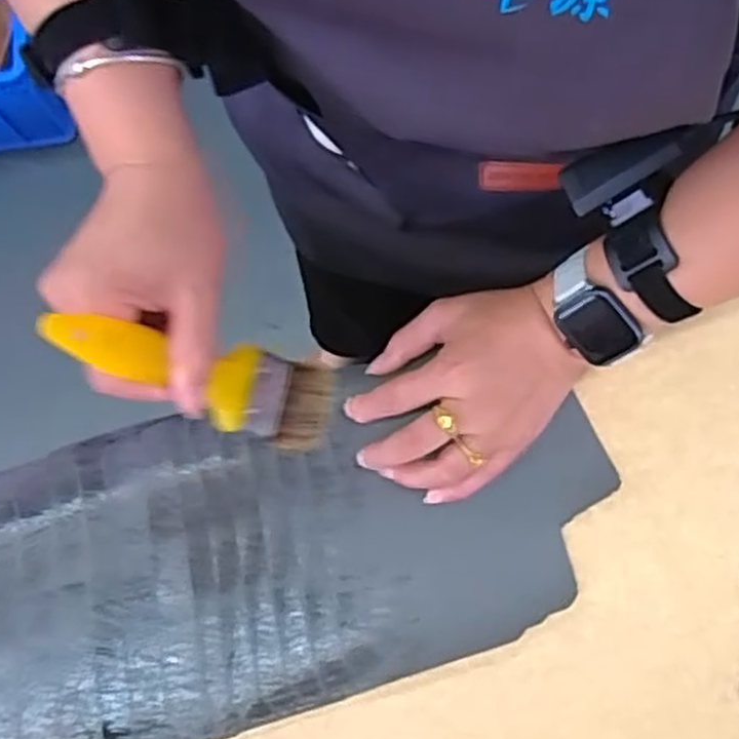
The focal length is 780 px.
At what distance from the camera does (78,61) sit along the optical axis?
379 mm

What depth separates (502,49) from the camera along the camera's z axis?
0.24 m

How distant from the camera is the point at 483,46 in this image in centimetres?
23.9

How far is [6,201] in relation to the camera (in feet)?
6.58

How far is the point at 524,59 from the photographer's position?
23.8 centimetres

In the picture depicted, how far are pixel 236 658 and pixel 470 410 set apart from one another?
0.592 feet

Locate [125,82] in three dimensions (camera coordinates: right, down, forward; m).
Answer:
(-0.113, -0.141, 0.384)

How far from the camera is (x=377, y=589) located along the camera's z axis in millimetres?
460

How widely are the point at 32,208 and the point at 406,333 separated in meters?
1.80

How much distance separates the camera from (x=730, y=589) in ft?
1.44

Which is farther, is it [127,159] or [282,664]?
[282,664]

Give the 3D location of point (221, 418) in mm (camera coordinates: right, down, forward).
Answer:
(-74, 22, 437)

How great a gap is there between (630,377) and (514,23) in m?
0.30

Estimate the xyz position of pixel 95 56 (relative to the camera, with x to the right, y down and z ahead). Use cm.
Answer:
(-12.5, -15.1, 38.0)

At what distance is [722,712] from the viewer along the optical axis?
42.4cm

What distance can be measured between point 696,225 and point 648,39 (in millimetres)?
172

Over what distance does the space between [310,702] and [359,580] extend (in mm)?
65

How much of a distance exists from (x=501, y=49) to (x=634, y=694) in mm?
357

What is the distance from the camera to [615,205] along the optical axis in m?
0.41
